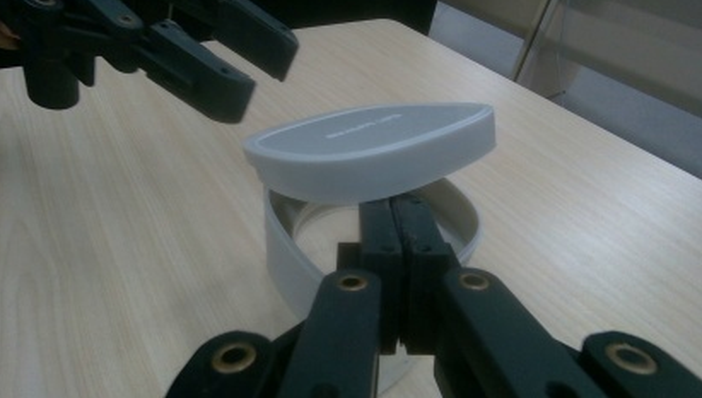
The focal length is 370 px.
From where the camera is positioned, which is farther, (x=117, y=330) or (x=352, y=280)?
(x=117, y=330)

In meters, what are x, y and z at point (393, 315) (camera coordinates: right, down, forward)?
(0.009, 0.024, 0.077)

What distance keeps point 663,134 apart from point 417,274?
2.29 m

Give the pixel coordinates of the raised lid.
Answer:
[374,149]

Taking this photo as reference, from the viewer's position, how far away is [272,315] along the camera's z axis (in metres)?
0.21

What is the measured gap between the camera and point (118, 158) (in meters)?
0.30

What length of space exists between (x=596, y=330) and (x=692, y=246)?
0.14m

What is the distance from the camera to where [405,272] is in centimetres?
7.9

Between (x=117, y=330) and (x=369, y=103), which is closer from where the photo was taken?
(x=117, y=330)

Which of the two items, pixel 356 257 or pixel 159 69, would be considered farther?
pixel 159 69

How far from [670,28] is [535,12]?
45.1 centimetres

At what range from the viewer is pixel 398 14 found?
46.75 inches

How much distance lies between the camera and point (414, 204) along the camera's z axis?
10.2 cm

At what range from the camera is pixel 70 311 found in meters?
0.20

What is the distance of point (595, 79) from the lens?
6.950 feet

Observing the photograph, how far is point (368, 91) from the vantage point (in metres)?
0.42

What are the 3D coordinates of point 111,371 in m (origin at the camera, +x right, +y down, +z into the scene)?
(-0.119, 0.086, 0.185)

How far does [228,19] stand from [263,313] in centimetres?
15.7
